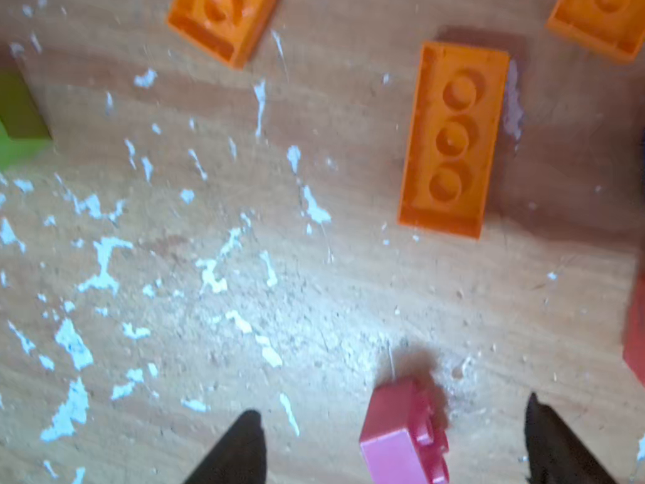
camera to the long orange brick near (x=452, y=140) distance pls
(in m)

0.150 m.

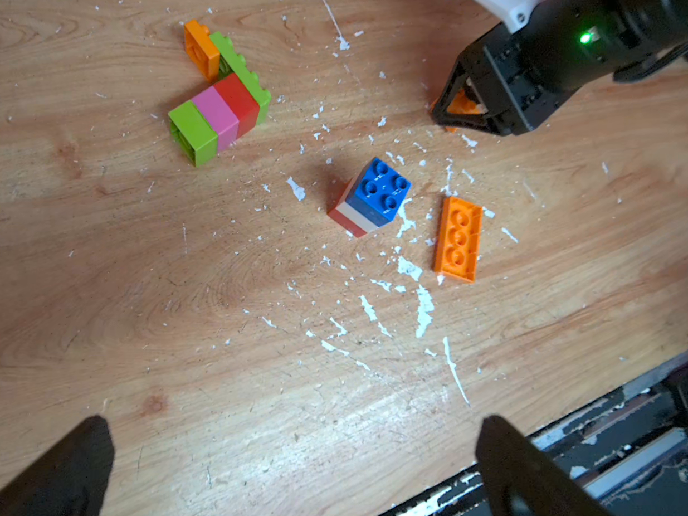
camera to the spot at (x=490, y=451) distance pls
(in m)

0.097 m.

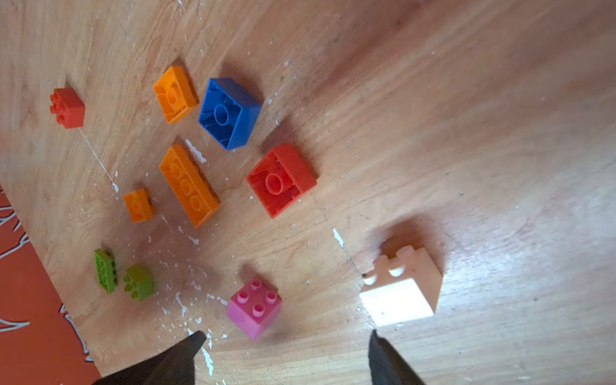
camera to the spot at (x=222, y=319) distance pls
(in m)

0.293 m.

